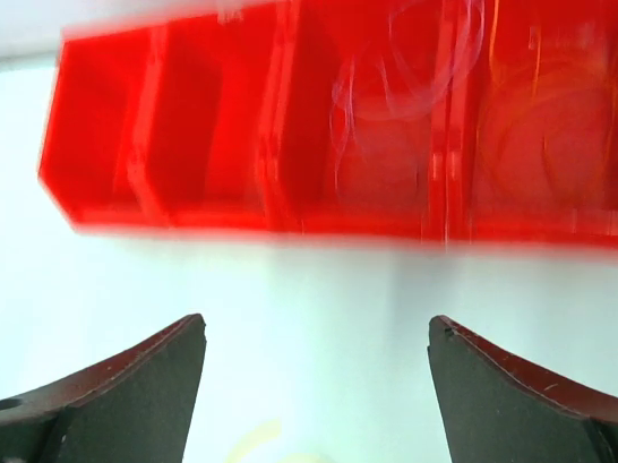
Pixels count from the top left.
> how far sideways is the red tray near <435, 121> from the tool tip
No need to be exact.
Right 3 inches
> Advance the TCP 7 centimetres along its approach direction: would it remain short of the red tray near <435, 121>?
Yes
